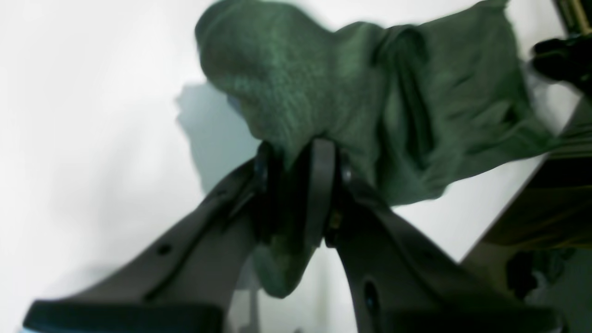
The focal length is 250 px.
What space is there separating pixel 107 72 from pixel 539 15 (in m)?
0.541

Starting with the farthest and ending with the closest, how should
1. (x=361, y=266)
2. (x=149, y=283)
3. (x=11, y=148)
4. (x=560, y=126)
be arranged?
(x=560, y=126) → (x=11, y=148) → (x=361, y=266) → (x=149, y=283)

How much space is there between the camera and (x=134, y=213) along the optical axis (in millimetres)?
131

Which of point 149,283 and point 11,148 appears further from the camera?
point 11,148

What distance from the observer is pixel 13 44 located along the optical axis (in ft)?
0.369

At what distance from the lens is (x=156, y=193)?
13.6 cm

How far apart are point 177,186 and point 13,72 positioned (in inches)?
3.47

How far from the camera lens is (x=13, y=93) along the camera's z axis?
112 mm

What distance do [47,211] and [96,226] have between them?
0.021 metres

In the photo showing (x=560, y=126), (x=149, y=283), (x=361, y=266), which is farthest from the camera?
(x=560, y=126)

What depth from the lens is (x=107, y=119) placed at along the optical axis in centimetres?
12.8

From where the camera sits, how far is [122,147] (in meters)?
0.130

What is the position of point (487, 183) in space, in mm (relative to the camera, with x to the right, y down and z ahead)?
(211, 16, 283)

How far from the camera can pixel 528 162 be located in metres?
0.326

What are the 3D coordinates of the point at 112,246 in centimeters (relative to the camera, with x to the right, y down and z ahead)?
(-9.5, 3.9, 12.6)

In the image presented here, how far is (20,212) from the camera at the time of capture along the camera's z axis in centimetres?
11.1

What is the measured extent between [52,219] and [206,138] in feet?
0.266

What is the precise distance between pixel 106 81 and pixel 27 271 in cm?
9.6

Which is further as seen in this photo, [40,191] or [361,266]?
[40,191]

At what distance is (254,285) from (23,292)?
0.363ft

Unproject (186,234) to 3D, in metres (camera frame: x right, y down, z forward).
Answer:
(-0.029, 0.017, 0.064)

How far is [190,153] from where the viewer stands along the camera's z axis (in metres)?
0.145

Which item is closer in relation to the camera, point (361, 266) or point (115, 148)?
point (361, 266)
